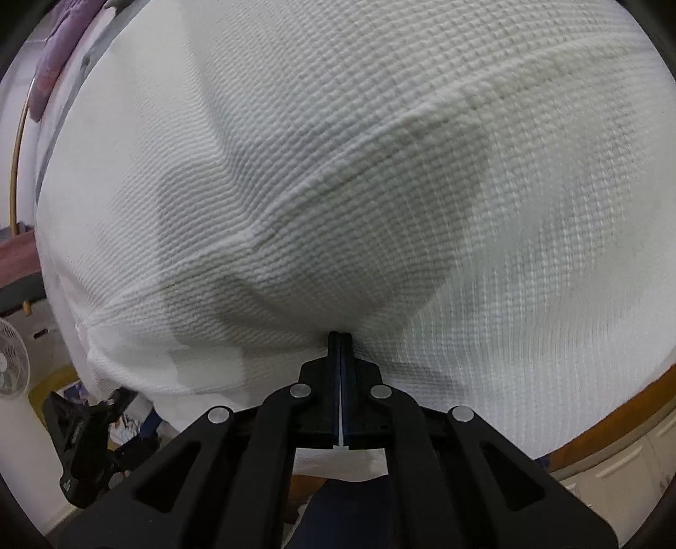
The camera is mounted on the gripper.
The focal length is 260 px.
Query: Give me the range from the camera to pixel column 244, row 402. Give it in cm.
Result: 13.1 cm
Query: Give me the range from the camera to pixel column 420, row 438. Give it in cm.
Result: 5.7 cm
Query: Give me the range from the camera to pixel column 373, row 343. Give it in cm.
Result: 11.5 cm
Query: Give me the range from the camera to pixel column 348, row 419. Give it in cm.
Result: 7.0 cm
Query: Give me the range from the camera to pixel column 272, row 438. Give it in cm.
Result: 5.7 cm
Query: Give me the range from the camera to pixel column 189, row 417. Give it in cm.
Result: 14.9 cm
